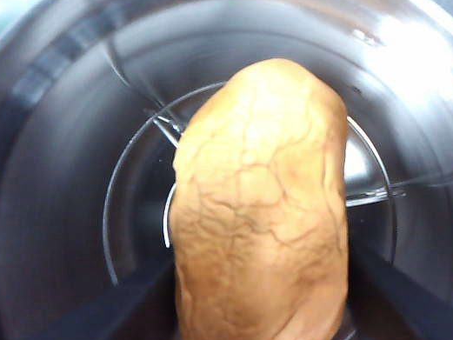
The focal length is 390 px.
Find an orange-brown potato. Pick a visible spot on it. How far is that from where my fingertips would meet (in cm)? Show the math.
Where the fingertips would meet: pixel (266, 249), depth ≈ 12.3 cm
Orange-brown potato: pixel (261, 227), depth ≈ 9.1 cm
Ahead = object depth - fingertip depth = 9.1 - 12.3 = -3.2 cm
Right of the fingertips ≈ -0.1 cm
Down from the fingertips ≈ -1.3 cm
Straight-line distance = √(ahead² + right² + down²) = √((-3.2)² + (-0.1)² + (-1.3)²) = 3.5 cm
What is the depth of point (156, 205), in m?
0.168
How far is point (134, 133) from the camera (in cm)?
16.2
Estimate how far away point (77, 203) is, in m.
0.147
